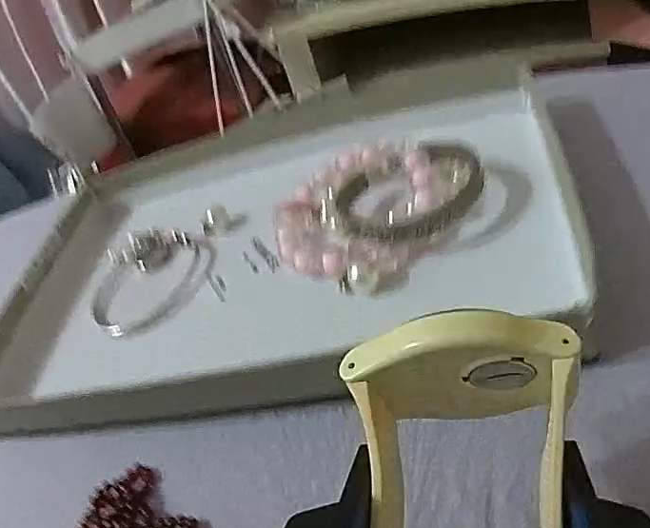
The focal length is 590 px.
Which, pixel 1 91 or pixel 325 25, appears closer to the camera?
pixel 325 25

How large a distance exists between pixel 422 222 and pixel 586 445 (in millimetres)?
112

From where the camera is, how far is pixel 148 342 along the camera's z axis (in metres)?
0.270

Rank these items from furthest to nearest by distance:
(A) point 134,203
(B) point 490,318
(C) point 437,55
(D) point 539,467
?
(C) point 437,55
(A) point 134,203
(D) point 539,467
(B) point 490,318

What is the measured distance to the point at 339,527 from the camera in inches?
3.47

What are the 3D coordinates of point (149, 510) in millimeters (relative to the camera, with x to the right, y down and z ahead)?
(-67, 84, 191)

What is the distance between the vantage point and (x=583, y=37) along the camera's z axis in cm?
61.9

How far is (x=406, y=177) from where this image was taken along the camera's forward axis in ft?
0.901

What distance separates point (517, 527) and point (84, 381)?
0.213 m

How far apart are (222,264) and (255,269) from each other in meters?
0.025

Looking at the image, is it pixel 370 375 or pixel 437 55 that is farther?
pixel 437 55

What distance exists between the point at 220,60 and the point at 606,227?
554 mm

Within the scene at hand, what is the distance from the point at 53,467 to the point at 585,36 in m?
0.680

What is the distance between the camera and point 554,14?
63.4 centimetres

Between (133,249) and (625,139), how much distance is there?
28.0 cm

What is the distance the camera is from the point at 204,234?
0.323m

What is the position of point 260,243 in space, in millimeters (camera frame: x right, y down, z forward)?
(-33, -11, 296)

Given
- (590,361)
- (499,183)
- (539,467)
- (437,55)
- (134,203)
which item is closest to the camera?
(539,467)

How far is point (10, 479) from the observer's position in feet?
0.783

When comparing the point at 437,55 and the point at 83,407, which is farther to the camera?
the point at 437,55

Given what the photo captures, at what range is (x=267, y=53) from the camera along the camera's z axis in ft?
2.252

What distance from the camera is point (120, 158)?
0.749 metres

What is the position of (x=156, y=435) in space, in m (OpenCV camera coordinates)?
(-0.070, 0.066, 0.223)
